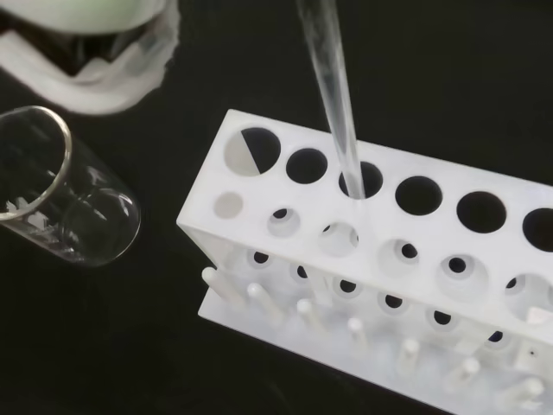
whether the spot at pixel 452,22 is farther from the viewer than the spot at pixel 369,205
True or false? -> true
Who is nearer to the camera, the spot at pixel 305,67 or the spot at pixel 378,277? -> Looking at the spot at pixel 305,67 and the spot at pixel 378,277, what sits nearer the lens is the spot at pixel 378,277.
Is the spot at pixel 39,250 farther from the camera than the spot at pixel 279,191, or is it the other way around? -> Between the spot at pixel 279,191 and the spot at pixel 39,250, the one that lies farther from the camera is the spot at pixel 39,250.
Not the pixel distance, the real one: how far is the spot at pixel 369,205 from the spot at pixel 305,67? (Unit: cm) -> The actual distance between the spot at pixel 369,205 and the spot at pixel 305,67 is close to 18.6 centimetres.
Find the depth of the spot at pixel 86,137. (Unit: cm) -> The camera depth at the spot at pixel 86,137 is 41.6 centimetres.
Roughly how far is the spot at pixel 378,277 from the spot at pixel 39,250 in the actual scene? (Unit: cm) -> The spot at pixel 378,277 and the spot at pixel 39,250 are 26.0 centimetres apart.
